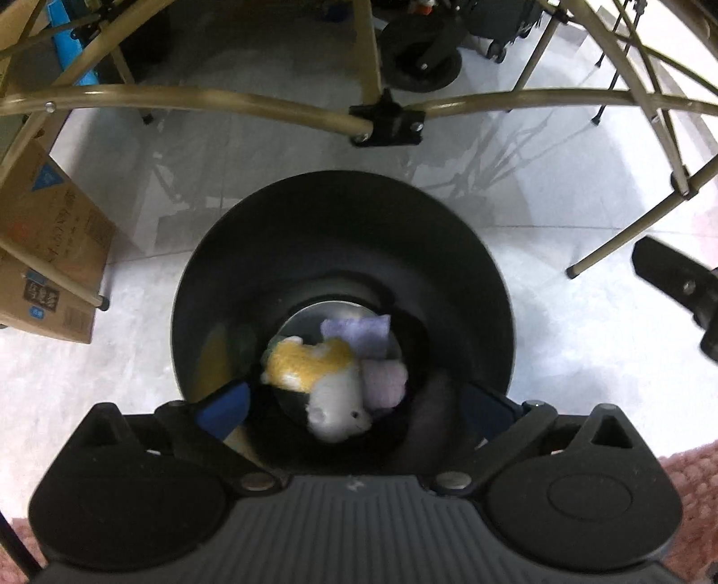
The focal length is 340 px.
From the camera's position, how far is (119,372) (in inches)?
16.66

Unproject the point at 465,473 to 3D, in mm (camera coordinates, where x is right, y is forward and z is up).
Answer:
(23, 62, -36)

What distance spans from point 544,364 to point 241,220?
1.642ft

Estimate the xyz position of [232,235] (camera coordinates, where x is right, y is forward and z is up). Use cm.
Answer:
(-8.8, 22.3, 4.6)

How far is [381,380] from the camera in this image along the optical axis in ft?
1.27

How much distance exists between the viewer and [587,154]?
652 mm

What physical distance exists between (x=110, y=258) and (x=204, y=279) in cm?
42.3

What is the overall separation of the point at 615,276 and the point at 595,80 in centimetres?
89.8

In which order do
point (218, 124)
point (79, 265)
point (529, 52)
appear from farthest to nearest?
point (529, 52) → point (218, 124) → point (79, 265)

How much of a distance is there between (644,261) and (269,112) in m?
0.21

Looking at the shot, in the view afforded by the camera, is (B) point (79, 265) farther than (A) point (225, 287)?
Yes

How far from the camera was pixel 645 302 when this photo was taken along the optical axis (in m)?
0.55

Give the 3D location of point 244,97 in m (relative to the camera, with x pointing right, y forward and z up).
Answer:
(-0.062, 0.154, 0.113)

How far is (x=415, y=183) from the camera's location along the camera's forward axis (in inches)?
22.00

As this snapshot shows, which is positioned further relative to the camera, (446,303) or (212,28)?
(212,28)

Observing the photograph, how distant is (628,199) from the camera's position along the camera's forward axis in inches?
24.85

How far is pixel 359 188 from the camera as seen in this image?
23.7cm

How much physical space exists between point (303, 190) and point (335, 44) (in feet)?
2.40

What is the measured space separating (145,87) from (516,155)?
27.32 inches

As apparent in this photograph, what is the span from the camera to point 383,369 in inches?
15.59

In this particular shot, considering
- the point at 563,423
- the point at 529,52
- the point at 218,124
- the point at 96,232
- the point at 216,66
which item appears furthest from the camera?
the point at 529,52

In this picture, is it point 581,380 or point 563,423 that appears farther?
point 581,380

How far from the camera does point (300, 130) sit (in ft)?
1.88
